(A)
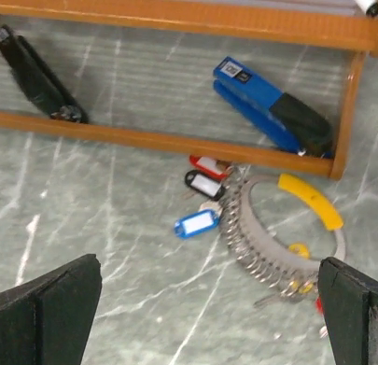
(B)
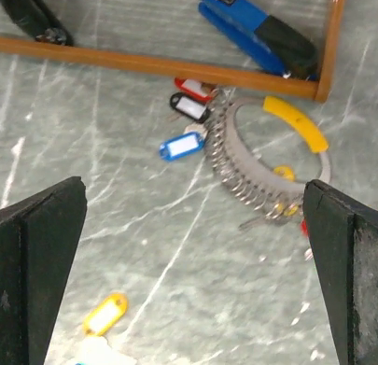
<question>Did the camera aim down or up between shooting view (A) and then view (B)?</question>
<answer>Down</answer>
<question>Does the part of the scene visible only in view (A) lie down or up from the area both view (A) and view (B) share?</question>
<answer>Up</answer>
